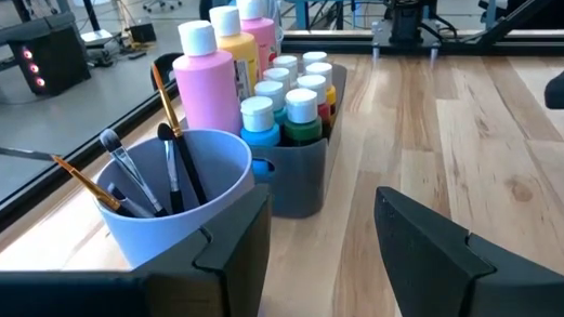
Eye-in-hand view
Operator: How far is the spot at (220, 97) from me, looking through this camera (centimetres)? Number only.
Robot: 29.3
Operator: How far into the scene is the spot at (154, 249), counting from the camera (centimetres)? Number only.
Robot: 15.1
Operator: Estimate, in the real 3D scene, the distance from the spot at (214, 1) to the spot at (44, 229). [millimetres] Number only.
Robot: 440
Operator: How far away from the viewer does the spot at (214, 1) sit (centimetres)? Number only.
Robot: 59.9
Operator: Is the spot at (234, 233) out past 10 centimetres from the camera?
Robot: No.
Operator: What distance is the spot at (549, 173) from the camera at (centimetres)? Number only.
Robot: 33.9
